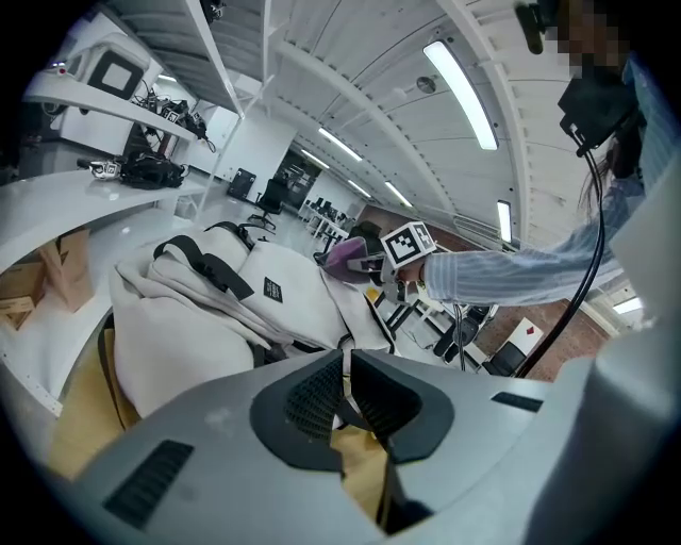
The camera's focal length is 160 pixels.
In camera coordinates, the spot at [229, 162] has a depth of 142 inches.
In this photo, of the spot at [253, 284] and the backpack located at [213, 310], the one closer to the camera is the backpack located at [213, 310].
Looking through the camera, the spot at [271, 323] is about 7 inches away.
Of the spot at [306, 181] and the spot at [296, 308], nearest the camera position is the spot at [296, 308].
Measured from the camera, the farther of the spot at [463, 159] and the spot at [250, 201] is the spot at [250, 201].
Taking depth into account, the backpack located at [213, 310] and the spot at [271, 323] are 3 inches apart.
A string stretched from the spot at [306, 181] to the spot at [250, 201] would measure 74 inches.
